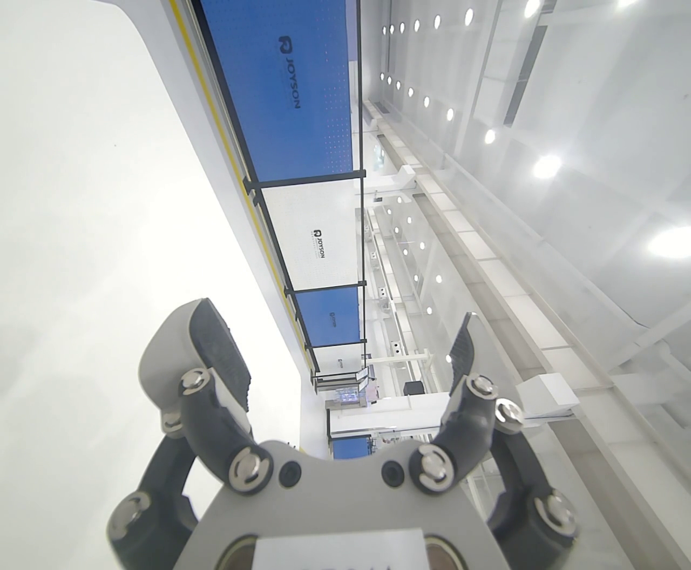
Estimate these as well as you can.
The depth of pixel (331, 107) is 1.8 m.
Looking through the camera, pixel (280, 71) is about 1.7 m away.
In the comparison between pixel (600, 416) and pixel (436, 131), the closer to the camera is pixel (600, 416).
